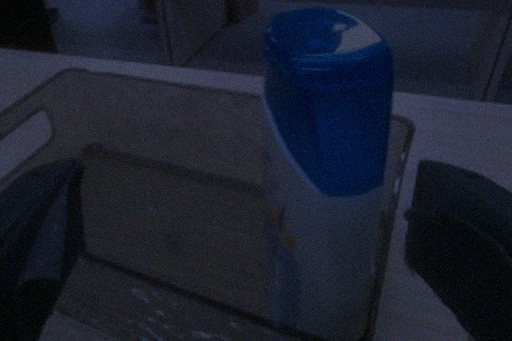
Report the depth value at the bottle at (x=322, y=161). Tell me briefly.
12 cm from the camera.
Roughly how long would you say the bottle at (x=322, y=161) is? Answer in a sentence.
It measures roughly 11 cm.
